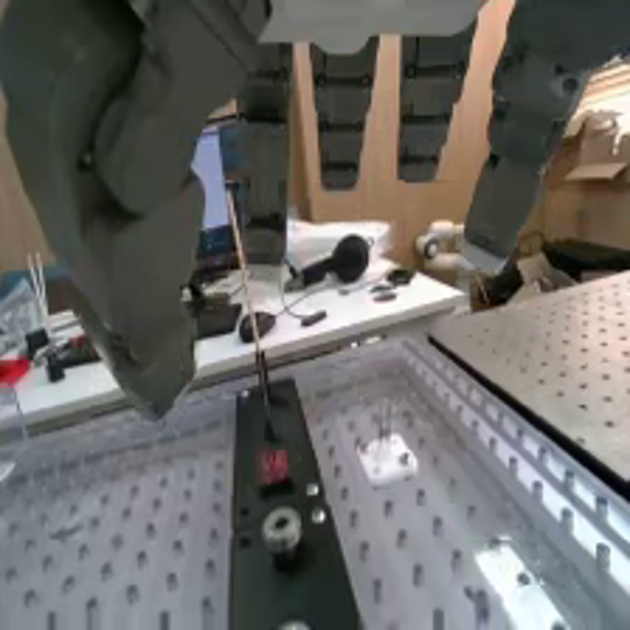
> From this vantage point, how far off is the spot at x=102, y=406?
75.8 centimeters from the camera.
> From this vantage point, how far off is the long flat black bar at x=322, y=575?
22.2 centimeters from the camera.
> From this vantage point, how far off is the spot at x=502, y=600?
20.0 centimeters from the camera.
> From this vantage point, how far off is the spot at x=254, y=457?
33.2 centimeters from the camera.
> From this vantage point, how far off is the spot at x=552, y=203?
300.7 centimeters from the camera.
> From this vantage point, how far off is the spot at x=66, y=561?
27.8 centimeters from the camera.
